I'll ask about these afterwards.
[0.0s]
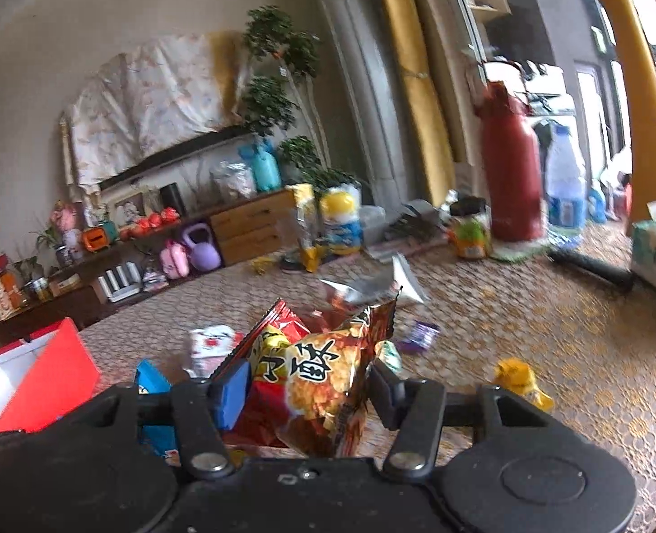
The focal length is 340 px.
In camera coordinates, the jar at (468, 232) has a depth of 45.0cm.
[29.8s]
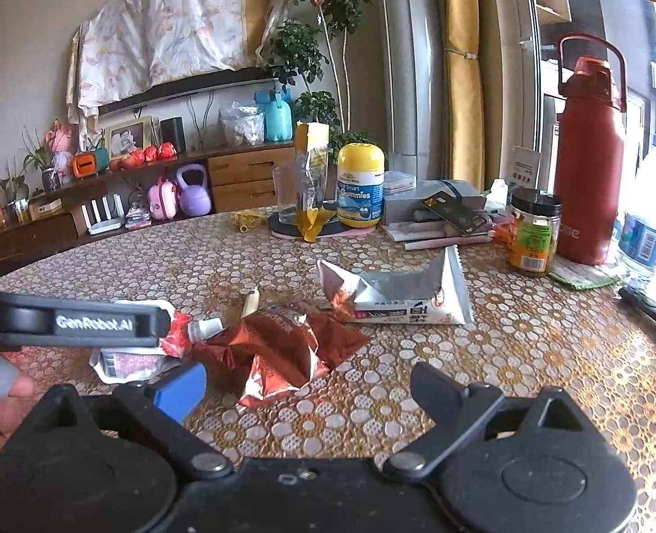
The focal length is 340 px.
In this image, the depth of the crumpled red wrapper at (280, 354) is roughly 19.6cm.
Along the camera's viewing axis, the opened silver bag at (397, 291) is 24.9cm out.
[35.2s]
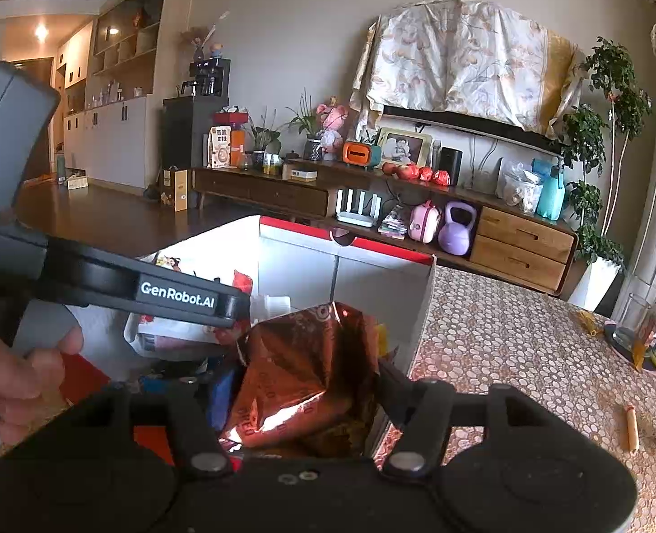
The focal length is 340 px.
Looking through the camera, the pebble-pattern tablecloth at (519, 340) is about 39.2cm away.
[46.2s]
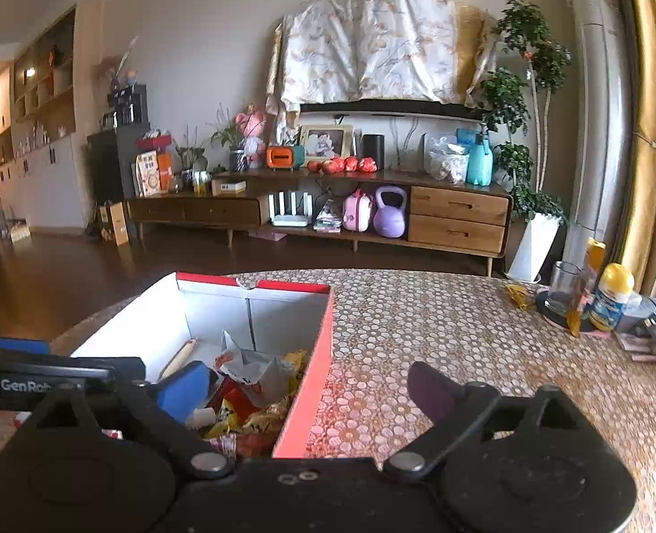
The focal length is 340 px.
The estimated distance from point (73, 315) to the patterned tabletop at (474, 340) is 177.1cm.
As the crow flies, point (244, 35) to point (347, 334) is 208.6cm.
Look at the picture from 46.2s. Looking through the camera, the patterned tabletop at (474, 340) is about 42.9cm away.
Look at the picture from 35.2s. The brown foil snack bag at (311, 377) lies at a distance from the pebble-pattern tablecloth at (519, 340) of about 38.4cm.
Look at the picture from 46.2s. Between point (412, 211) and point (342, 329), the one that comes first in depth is point (342, 329).
